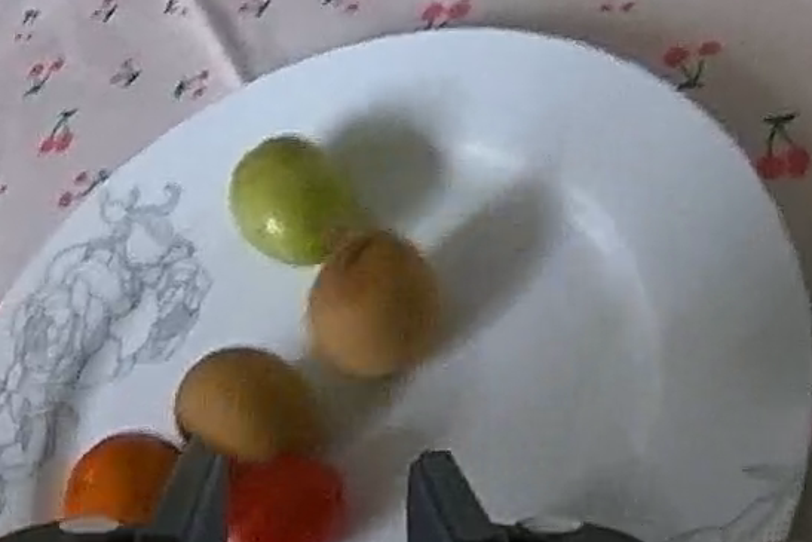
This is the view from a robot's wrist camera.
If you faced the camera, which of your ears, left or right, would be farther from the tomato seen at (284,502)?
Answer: left
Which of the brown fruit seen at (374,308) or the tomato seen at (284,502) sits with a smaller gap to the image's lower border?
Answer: the tomato
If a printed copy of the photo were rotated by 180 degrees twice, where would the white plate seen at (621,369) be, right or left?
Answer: right
